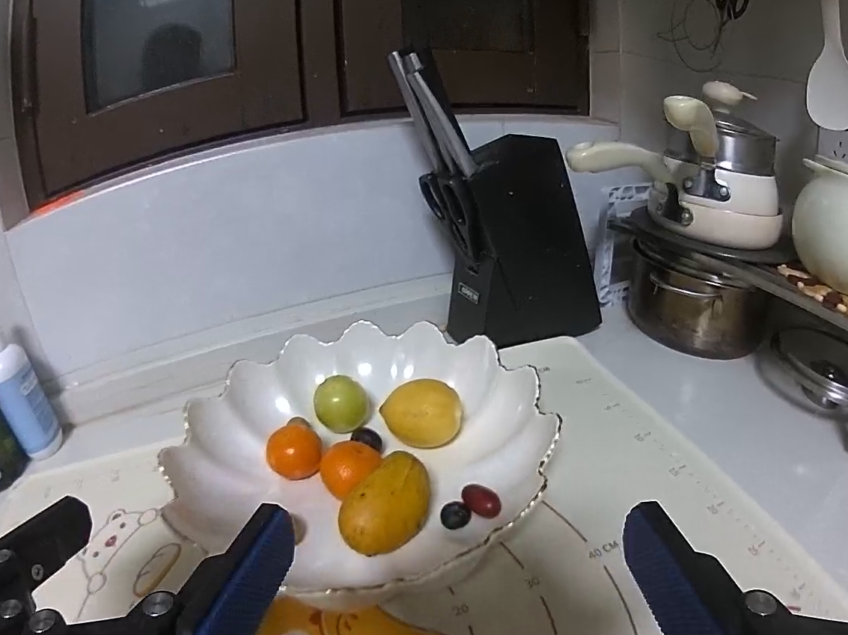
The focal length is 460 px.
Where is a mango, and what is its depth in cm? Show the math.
Location: (382, 513)
Edge pixels: (362, 481), (415, 535)
Apparent size = sqrt((415 - 362)^2 + (535 - 481)^2) = 76 px
Actual size: about 4.9 cm
Depth = focal length * actual size / apparent size = 460 * 4.9 / 76 = 29.7 cm
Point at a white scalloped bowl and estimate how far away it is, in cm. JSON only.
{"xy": [220, 476], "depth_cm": 32.3}
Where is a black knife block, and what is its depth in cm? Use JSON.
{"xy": [532, 287], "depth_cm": 47.3}
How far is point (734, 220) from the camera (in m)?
0.412
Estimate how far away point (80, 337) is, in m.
0.397
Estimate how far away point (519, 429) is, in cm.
34.4
